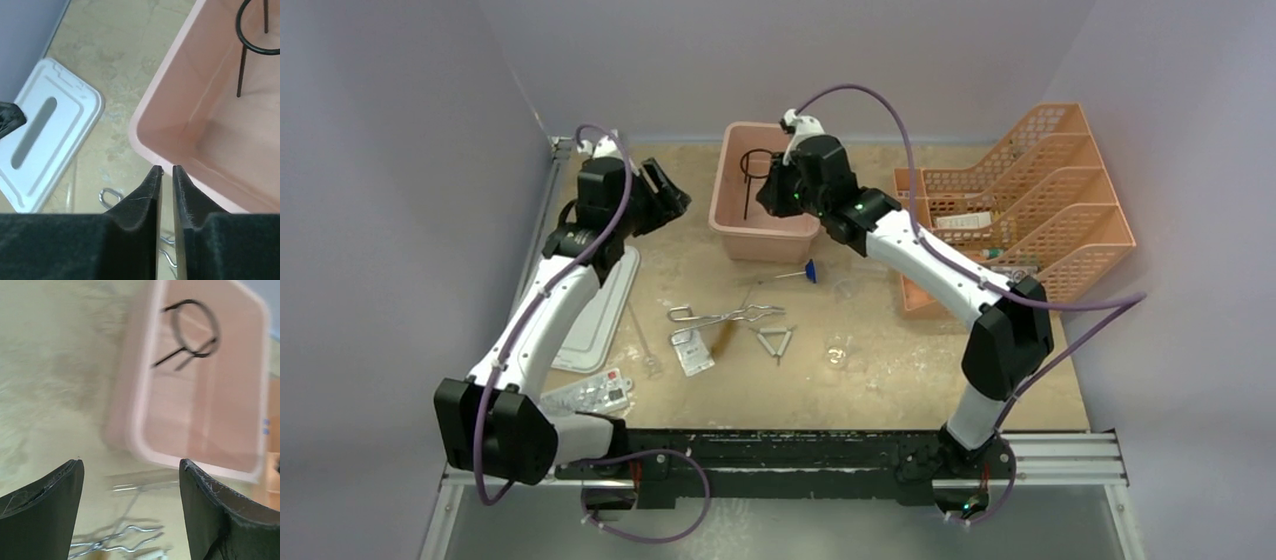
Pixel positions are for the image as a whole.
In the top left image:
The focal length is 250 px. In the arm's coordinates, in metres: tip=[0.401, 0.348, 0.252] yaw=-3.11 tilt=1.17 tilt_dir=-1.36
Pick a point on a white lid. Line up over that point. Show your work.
White lid: at (63, 116)
Going straight down, the gripper lands at: (231, 191)
Error right in the image ≈ -0.309 m
Error up in the image ≈ 0.147 m
Image right, in the arm's axes = (cos(yaw), sin(yaw)) = (cos(-3.11), sin(-3.11)) = (-1.000, -0.032)
Image up, in the arm's axes = (-sin(yaw), cos(yaw)) = (0.032, -1.000)
Move = error right × image right + error up × image up = -0.309 × (-1.000, -0.032) + 0.147 × (0.032, -1.000) = (0.314, -0.137) m
Goal = tip + move = (0.401, 0.348) + (0.314, -0.137) = (0.715, 0.211) m
Length of the move = √(0.314² + (-0.137)²) = 0.343 m
Lined up already (within 0.02 m)? 0.343 ≥ 0.02, so no
